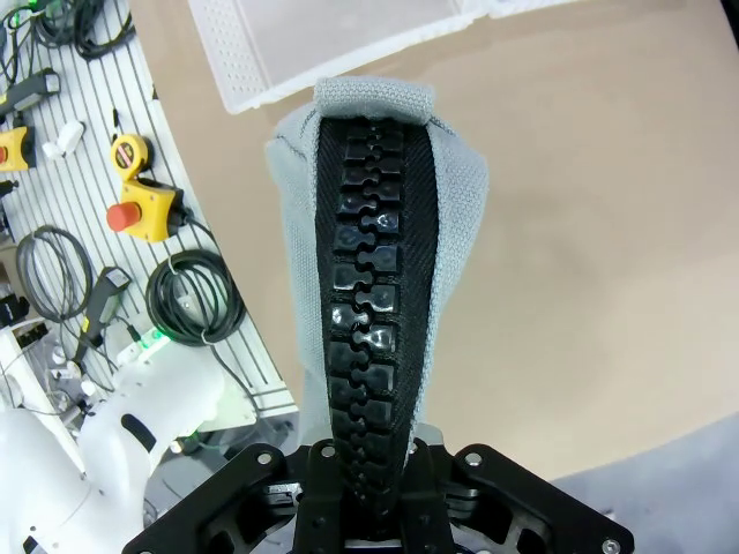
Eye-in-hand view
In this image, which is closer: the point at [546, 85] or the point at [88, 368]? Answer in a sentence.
Of the point at [88, 368] and the point at [546, 85], the one nearer the lens is the point at [546, 85].
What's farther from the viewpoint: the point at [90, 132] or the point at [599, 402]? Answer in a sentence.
Of the point at [90, 132] and the point at [599, 402], the one sitting further away is the point at [90, 132].
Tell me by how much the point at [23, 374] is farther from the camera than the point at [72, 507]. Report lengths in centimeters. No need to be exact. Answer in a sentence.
The front-to-back separation from the point at [72, 507] back to the point at [23, 374] is 32 cm.
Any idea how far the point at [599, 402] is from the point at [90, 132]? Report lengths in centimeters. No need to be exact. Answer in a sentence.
The 3D distance between the point at [599, 402] and the point at [90, 132] comes to 82 cm.
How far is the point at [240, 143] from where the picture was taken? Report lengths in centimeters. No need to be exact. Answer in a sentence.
The camera sees the point at [240, 143] at a depth of 38 cm.
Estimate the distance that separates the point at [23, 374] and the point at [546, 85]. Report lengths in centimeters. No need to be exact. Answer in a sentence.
The 3D distance between the point at [23, 374] and the point at [546, 85] comes to 100 cm.
